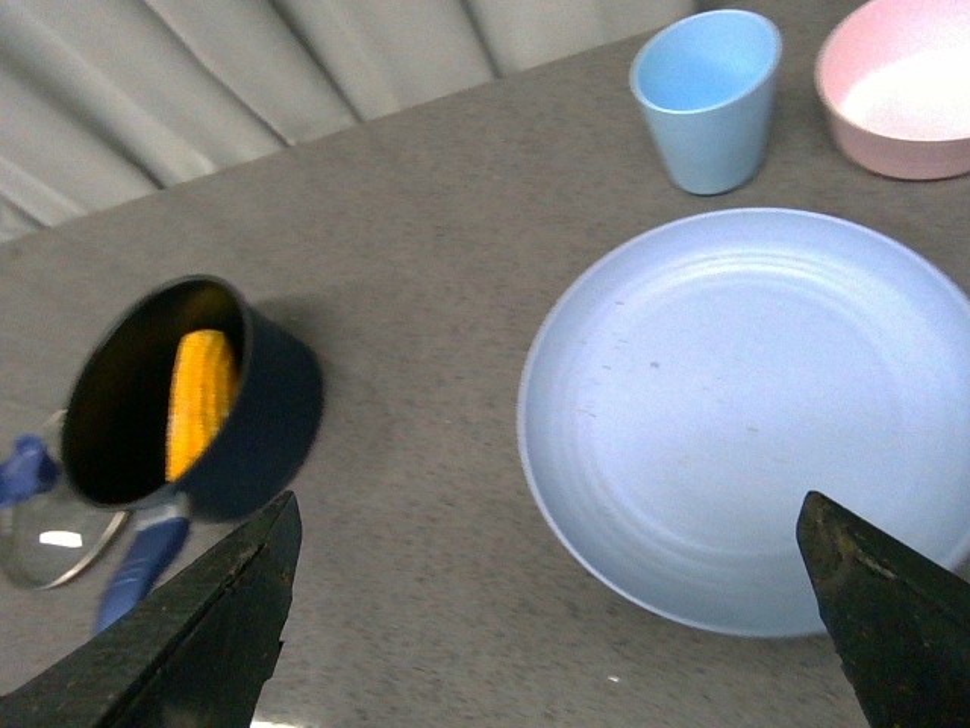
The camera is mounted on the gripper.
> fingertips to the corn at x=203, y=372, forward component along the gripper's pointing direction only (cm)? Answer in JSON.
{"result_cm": 31.7}
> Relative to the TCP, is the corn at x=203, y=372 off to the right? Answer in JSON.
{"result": false}
